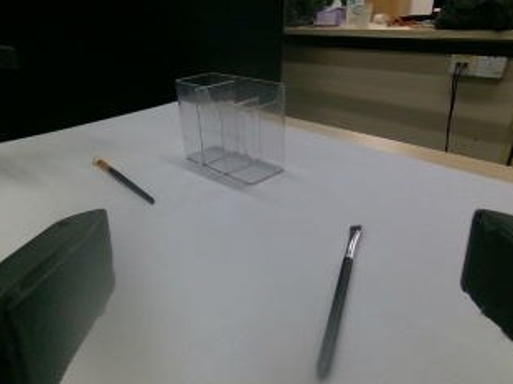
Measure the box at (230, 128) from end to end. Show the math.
Actual size ≈ 12.4 cm
Endpoints: (230, 76), (230, 177)
Apparent size = 177 − 76 = 101 px
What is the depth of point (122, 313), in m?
0.234
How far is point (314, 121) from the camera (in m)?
1.739
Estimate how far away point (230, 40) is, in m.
1.245
